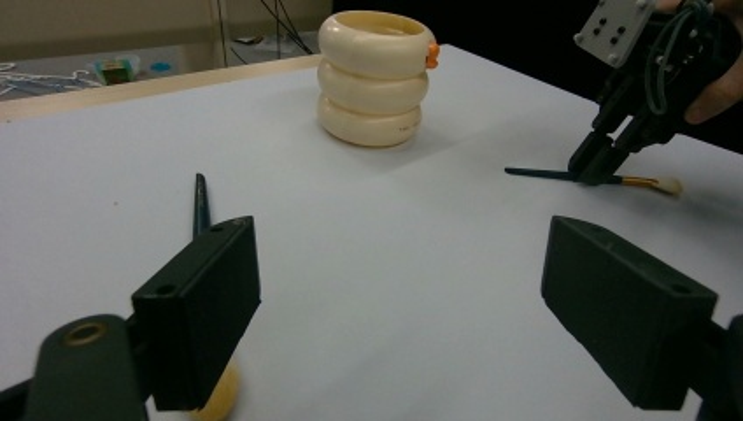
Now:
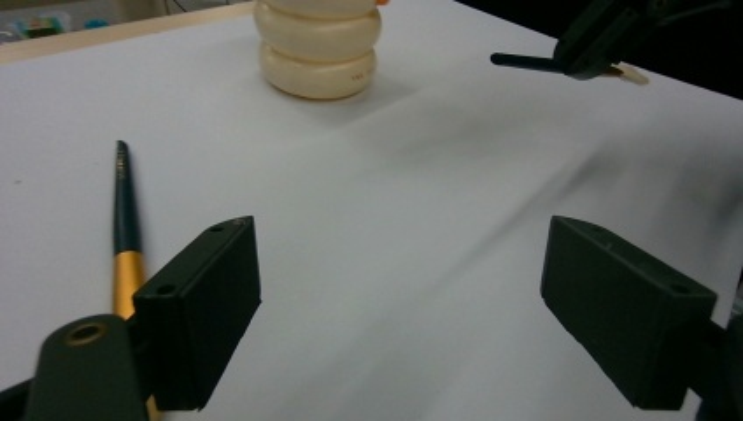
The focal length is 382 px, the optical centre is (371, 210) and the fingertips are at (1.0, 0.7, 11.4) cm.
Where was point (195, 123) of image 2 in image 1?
[260, 162]
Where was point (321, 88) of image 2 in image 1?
[371, 137]
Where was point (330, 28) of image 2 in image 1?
[383, 87]
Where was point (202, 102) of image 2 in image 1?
[266, 144]
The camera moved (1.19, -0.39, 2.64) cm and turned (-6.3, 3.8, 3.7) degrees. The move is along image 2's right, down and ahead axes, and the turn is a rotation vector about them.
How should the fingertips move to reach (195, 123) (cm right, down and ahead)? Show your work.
Same point in image 1: (260, 162)
Lens distortion: small
Corrected for the turn = (260, 162) rotated by (6.3, -3.8, -3.7) degrees = (225, 125)
Parallax in x = 225 - 195 = 30 px
Pixels from centre = 225 - 371 = -146 px
Depth = (focal length × move right - pixels from centre × move ahead) / parallax = (382 × 1.19 - (-146) × 2.64) / 30 = (454.58 - (-385.44)) / 30 = 840.02 / 30 = 28.0 cm
Right of the camera = (x - centre x) × depth / focal length = (195 - 371) × 28.0 / 382 = -12.9 cm
Down from the camera = (y - centre y) × depth / focal length = (123 - 210) × 28.0 / 382 = -6.4 cm
From the fingertips = (right, down, depth) - fingertips = (-12.9, -6.4, 28.0) - (1.0, 0.7, 11.4) = (-13.9, -7.1, 16.6) cm
Between the fingers? no
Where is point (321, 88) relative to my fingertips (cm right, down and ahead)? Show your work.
Same point in image 1: (371, 137)
Lens distortion: small
Corrected for the turn = (371, 137) rotated by (6.3, -3.8, -3.7) degrees = (339, 93)
Parallax in x = 339 - 321 = 18 px
Pixels from centre = 339 - 371 = -32 px
Depth = (focal length × move right - pixels from centre × move ahead) / parallax = (382 × 1.19 - (-32) × 2.64) / 18 = (454.58 - (-84.48)) / 18 = 539.06 / 18 = 29.9 cm
Right of the camera = (x - centre x) × depth / focal length = (321 - 371) × 29.9 / 382 = -3.9 cm
Down from the camera = (y - centre y) × depth / focal length = (88 - 210) × 29.9 / 382 = -9.5 cm
From the fingertips = (right, down, depth) - fingertips = (-3.9, -9.5, 29.9) - (1.0, 0.7, 11.4) = (-4.9, -10.2, 18.5) cm
Between the fingers? no
